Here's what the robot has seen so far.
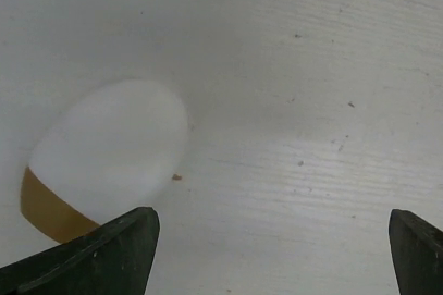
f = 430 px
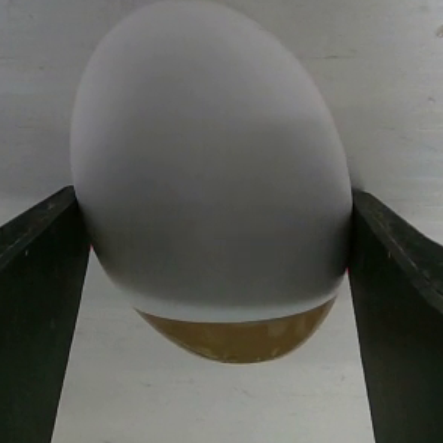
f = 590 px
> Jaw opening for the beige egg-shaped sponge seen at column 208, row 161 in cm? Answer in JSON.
{"value_cm": 6.3}
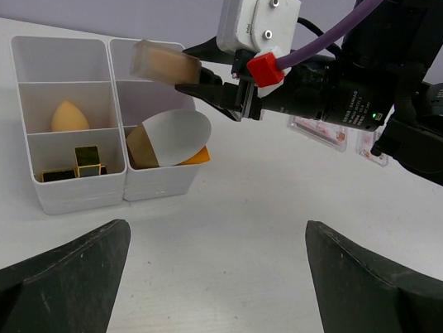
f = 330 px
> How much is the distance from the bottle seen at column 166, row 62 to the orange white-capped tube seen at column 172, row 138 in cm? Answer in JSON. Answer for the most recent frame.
{"value_cm": 8.3}
